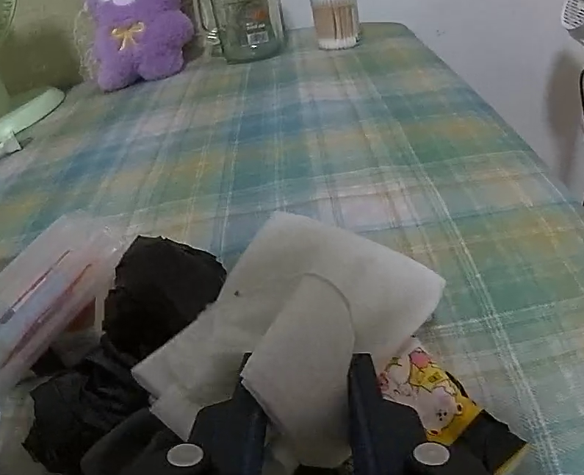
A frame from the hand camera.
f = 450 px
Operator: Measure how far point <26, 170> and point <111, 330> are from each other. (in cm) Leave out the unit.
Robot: 33.1
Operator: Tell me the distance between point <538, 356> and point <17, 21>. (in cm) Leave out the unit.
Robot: 78.3
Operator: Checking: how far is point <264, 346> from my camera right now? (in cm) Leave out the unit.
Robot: 10.8
